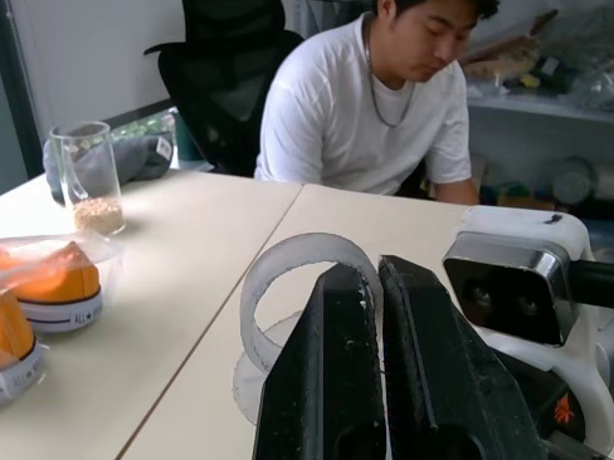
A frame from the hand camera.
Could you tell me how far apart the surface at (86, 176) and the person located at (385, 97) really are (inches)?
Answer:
23.4
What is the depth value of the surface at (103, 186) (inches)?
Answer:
22.9
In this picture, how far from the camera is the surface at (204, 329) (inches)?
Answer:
17.5
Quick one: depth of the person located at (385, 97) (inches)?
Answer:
37.8
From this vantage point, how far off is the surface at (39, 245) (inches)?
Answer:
16.0
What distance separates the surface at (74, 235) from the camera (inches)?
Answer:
17.1
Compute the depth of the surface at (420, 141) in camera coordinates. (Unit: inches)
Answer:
41.5
